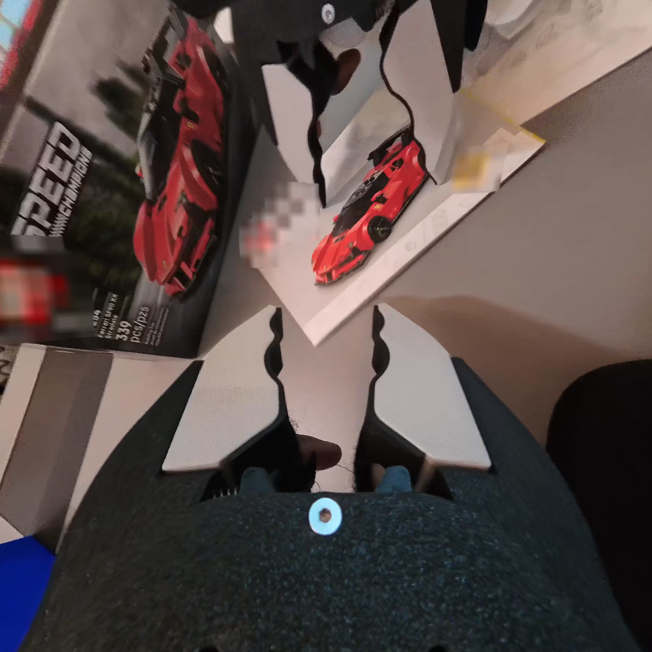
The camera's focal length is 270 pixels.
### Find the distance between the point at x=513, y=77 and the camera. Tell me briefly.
Maybe 19.0 cm.

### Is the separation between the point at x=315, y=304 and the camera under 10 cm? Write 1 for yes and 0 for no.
0

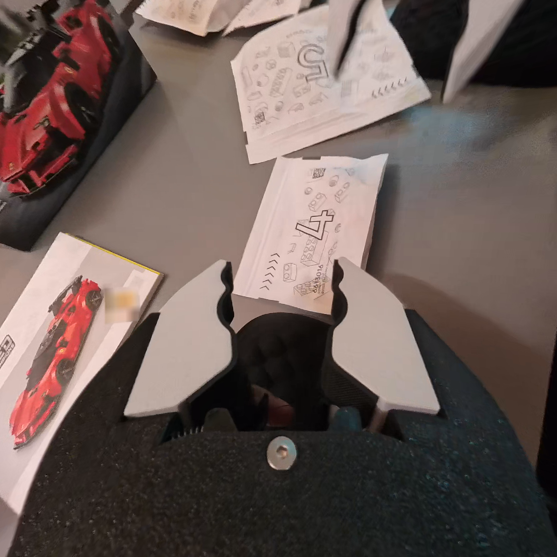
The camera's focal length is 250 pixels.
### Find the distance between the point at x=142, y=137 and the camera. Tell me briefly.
Maybe 29.5 cm.

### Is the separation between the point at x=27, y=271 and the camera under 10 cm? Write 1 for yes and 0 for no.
0

